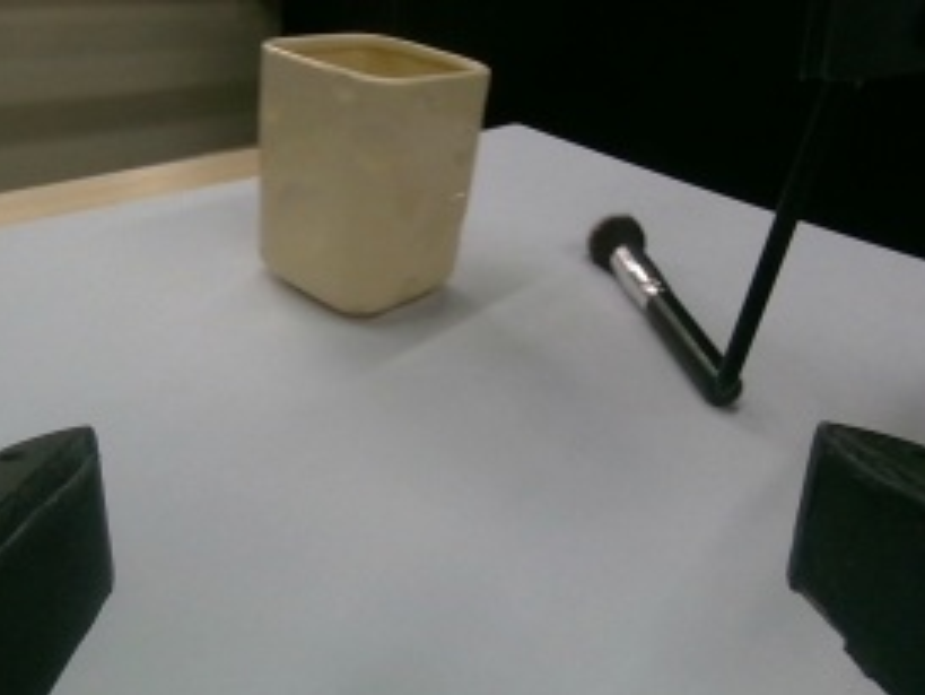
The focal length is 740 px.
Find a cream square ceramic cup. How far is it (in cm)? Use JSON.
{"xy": [371, 100], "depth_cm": 27.8}
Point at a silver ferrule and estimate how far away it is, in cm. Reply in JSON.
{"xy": [635, 269], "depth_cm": 38.8}
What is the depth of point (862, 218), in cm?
73.4
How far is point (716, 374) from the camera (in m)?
0.315
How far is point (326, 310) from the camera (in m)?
0.345
